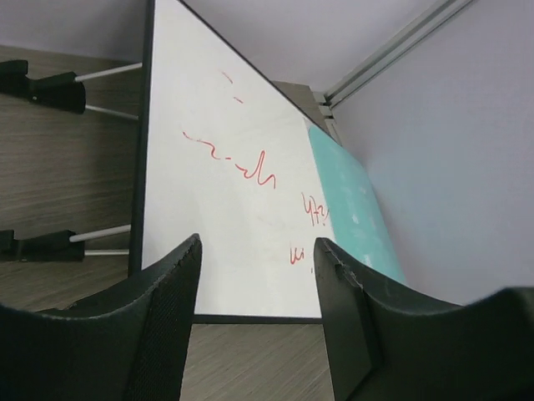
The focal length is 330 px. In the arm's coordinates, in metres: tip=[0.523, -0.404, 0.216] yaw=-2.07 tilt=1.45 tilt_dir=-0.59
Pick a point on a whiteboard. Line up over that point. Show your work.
Whiteboard: pixel (232, 177)
Spot straight below the gripper: (130, 315)
Offset right in the picture ~ 0.033 m
Offset up in the picture ~ 0.100 m
Picture right, in the arm's axes = (cos(yaw), sin(yaw)) = (cos(-2.07), sin(-2.07)) = (-0.479, -0.878)
Picture up, in the arm's axes = (-sin(yaw), cos(yaw)) = (0.878, -0.479)
Move = offset right * picture right + offset up * picture up = 0.033 * (-0.479, -0.878) + 0.100 * (0.878, -0.479) = (0.072, -0.077) m
Target = tip + move = (0.523, -0.404) + (0.072, -0.077) = (0.595, -0.481) m
Length of the move = sqrt(0.072**2 + (-0.077)**2) = 0.105 m
Lined up before the move (within 0.02 m)? 0.105 >= 0.02, so no
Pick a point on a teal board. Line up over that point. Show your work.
Teal board: pixel (360, 231)
Spot straight below the gripper: (130, 315)
Offset right in the picture ~ 0.302 m
Offset up in the picture ~ 0.154 m
Picture right, in the arm's axes = (cos(yaw), sin(yaw)) = (cos(-2.07), sin(-2.07)) = (-0.479, -0.878)
Picture up, in the arm's axes = (-sin(yaw), cos(yaw)) = (0.878, -0.479)
Move = offset right * picture right + offset up * picture up = 0.302 * (-0.479, -0.878) + 0.154 * (0.878, -0.479) = (-0.009, -0.339) m
Target = tip + move = (0.523, -0.404) + (-0.009, -0.339) = (0.514, -0.743) m
Length of the move = sqrt((-0.009)**2 + (-0.339)**2) = 0.339 m
Lined up before the move (within 0.02 m)? 0.339 >= 0.02, so no
